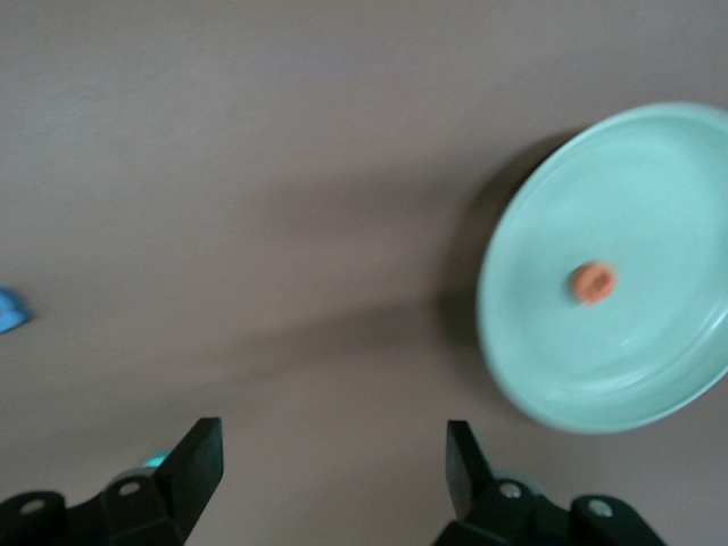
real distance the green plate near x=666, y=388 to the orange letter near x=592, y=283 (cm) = 9.8
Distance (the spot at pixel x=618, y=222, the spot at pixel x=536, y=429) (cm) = 15.1
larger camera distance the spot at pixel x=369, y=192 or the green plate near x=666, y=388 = green plate near x=666, y=388
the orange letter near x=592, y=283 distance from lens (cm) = 27.0
